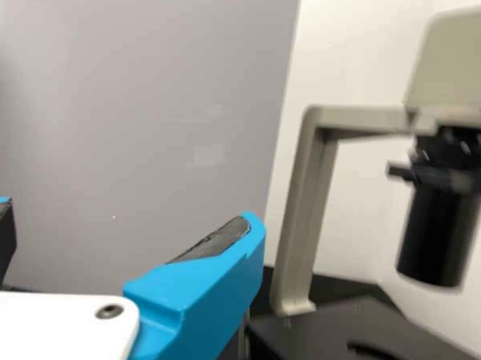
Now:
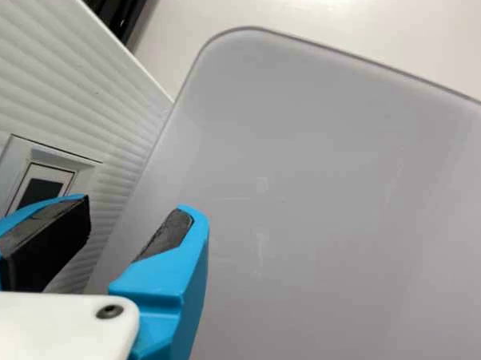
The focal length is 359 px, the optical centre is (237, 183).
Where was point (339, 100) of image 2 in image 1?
out of view
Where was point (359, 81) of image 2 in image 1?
out of view
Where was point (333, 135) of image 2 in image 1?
out of view
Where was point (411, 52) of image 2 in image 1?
out of view
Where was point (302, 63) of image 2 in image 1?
out of view
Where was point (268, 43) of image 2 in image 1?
out of view
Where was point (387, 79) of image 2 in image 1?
out of view
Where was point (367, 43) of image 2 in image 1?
out of view
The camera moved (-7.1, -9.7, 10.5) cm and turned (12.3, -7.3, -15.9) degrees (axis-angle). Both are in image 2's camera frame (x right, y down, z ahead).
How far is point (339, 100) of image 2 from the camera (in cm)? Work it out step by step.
Same point in image 1: out of view, so can't triangulate
Depth by eye ~ 24.4 cm
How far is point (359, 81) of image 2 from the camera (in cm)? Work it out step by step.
Same point in image 1: out of view, so can't triangulate
Depth by eye ~ 24.3 cm
